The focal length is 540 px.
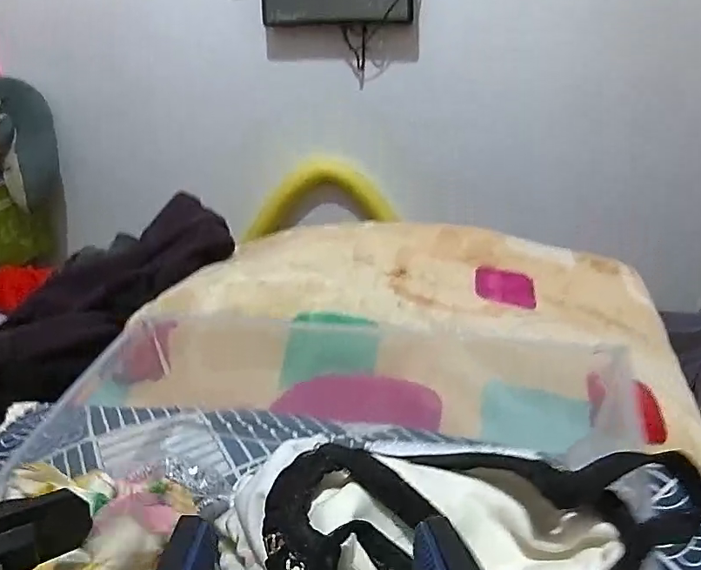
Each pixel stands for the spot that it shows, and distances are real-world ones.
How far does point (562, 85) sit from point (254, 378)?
1.359 meters

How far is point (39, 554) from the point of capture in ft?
0.360

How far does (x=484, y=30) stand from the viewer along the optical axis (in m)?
1.322

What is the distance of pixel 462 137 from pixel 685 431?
3.697ft

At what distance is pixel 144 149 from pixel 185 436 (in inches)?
58.88

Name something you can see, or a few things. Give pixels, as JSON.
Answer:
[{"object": "floral scrunchie", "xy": [116, 513]}, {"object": "clear box", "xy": [369, 348]}]

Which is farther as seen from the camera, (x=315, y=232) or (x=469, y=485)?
(x=315, y=232)

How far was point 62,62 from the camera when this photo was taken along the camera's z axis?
1480 mm

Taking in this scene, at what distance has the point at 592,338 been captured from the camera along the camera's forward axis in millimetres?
630

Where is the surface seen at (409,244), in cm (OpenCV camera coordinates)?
(8.8, -6.2, 81.4)

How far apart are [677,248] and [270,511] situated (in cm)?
168.9

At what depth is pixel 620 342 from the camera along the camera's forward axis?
0.630 metres

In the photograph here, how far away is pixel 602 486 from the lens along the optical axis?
0.152m

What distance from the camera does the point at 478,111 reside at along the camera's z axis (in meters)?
1.419

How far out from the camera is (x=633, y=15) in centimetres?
121.8

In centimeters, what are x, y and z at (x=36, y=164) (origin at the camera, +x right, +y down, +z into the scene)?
(-97.0, -43.4, 147.7)

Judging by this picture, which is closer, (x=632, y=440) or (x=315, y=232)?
(x=632, y=440)
